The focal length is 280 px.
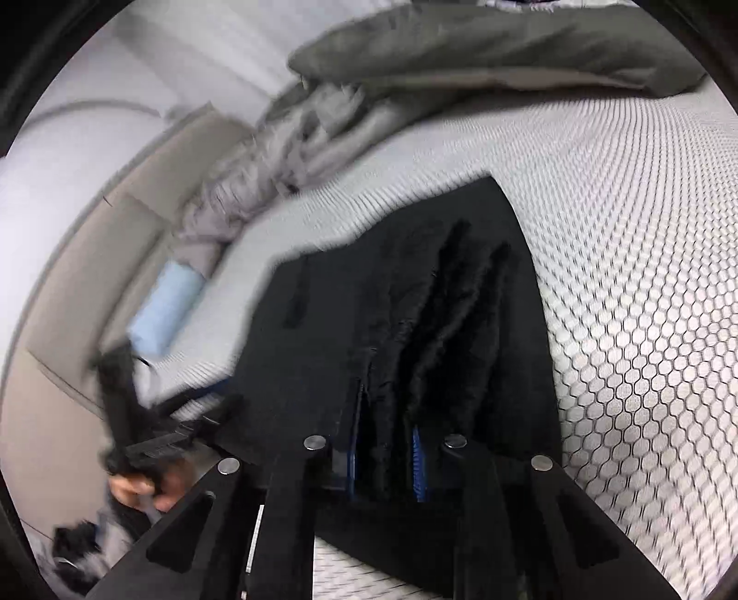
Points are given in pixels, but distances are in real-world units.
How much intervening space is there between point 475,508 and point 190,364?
2.194ft

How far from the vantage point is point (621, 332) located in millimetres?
120

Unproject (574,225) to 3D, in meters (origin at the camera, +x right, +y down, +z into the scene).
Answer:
(0.154, -0.070, 0.176)

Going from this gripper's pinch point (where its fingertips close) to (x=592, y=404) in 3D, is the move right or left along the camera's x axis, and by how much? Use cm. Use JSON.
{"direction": "right", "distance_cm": 11.4}

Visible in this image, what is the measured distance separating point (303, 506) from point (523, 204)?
0.869 feet

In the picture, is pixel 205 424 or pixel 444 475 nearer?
pixel 444 475

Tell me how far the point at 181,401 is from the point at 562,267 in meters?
0.386

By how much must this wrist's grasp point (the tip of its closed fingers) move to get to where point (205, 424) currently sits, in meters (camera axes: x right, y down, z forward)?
(-0.159, 0.064, 0.081)

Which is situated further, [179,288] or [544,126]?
[179,288]

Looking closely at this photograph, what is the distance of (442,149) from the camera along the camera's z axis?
386 mm

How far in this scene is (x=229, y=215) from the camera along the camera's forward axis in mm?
853

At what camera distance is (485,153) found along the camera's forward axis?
310mm

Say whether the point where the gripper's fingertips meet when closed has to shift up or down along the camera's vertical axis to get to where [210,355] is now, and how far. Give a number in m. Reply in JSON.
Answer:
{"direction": "down", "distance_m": 0.043}

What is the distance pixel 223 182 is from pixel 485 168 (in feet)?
3.147

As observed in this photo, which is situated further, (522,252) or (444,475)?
(522,252)

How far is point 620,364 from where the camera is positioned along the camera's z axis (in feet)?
0.369

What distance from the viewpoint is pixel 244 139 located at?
1.630 metres

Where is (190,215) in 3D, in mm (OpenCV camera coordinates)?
(-756, -401, 915)

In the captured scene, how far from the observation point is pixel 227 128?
60.26 inches

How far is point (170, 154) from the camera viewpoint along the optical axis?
1.172m

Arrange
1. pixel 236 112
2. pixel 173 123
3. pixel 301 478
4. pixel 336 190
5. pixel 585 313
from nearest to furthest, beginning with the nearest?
1. pixel 301 478
2. pixel 585 313
3. pixel 336 190
4. pixel 173 123
5. pixel 236 112

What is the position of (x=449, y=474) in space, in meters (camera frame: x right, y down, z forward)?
(0.020, 0.044, 0.068)

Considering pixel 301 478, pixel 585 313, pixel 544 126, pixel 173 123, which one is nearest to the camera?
pixel 301 478

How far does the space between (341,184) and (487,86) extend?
1.202ft

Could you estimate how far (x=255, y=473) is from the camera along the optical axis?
6.6 centimetres

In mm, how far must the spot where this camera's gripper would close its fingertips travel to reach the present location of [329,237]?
353

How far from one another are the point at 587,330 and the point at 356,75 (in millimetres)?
619
